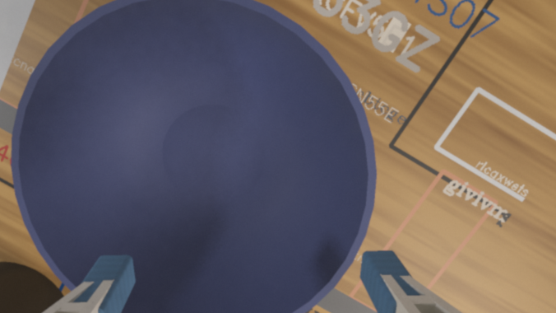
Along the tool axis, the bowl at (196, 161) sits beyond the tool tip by 7.8 cm.
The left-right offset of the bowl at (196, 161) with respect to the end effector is 2.7 cm to the left.
